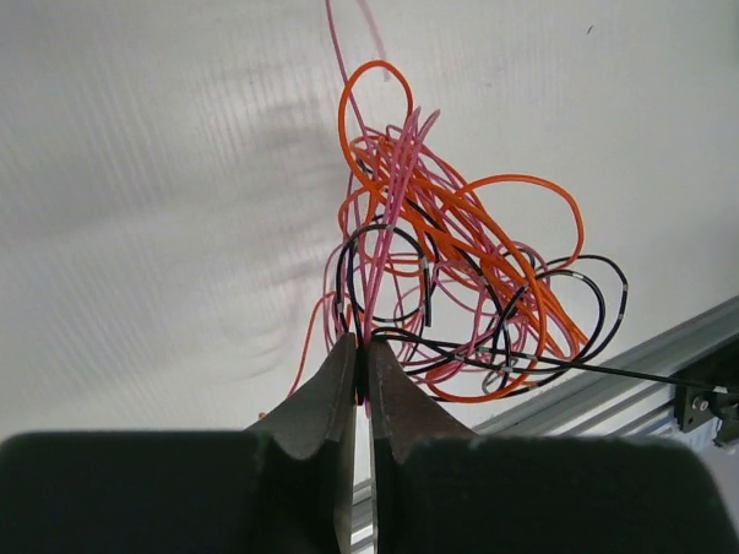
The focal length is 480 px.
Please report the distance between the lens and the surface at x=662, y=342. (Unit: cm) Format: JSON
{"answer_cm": 40.2}
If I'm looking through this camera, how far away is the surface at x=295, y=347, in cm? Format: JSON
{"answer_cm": 26.9}
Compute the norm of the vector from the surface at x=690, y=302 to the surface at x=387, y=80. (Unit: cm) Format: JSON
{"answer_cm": 32.3}
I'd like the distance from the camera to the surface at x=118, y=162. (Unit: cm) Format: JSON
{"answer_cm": 20.6}
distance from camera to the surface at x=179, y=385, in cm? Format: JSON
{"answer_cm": 25.0}
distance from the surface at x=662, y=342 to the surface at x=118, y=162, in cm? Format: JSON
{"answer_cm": 42.0}
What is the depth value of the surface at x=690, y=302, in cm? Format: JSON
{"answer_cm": 39.7}
